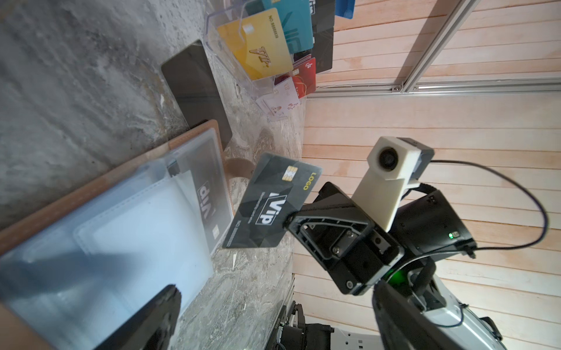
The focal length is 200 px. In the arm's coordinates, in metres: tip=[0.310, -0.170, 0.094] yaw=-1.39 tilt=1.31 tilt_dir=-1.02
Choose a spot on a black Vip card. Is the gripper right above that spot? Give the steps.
Black Vip card: at (283, 180)
Where the gripper would land: (151, 271)
Error right in the picture ~ 0.052 m
Error up in the picture ~ 0.045 m
Picture right, in the arm's axes = (cos(yaw), sin(yaw)) = (cos(-1.39), sin(-1.39)) = (0.180, -0.984)
Picture up, in the arm's axes = (-sin(yaw), cos(yaw)) = (0.984, 0.180)
Move = error right * picture right + error up * picture up = 0.052 * (0.180, -0.984) + 0.045 * (0.984, 0.180) = (0.054, -0.043) m
Goal = tip + move = (0.310, -0.170) + (0.054, -0.043) = (0.364, -0.213) m
Length of the move = sqrt(0.054**2 + (-0.043)**2) = 0.069 m
Lined up (within 0.02 m)? 0.069 >= 0.02, so no
